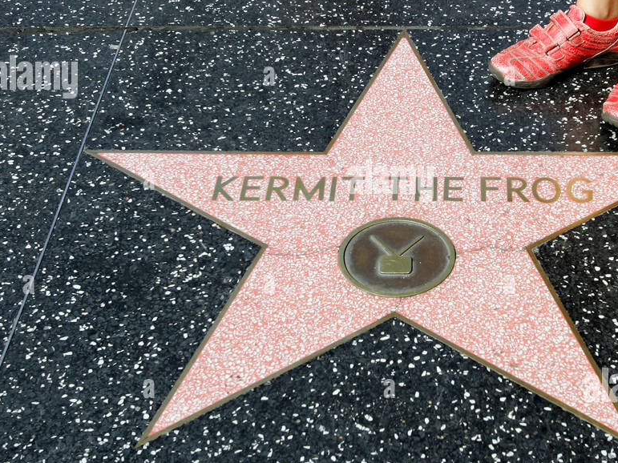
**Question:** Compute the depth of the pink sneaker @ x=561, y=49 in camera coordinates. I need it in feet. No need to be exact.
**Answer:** 6

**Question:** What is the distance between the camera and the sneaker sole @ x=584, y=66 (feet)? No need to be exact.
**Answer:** 6

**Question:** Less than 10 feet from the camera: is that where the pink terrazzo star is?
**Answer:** Yes.

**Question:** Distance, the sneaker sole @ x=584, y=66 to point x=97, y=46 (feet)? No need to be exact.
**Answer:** 3

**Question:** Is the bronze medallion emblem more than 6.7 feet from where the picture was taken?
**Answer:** No.

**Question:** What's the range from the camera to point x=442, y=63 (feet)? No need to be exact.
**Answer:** 6

